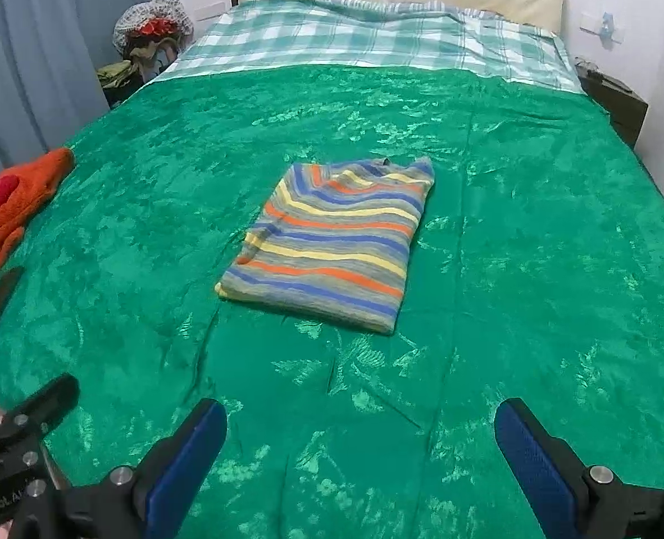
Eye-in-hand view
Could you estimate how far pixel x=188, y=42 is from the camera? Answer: about 191.0 centimetres
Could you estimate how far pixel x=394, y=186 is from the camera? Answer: about 42.4 centimetres
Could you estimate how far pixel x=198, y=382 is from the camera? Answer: about 29.6 centimetres
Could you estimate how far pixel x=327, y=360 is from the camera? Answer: about 29.5 centimetres
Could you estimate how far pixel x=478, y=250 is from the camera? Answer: about 36.6 centimetres
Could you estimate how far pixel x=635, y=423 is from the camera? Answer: about 20.3 centimetres
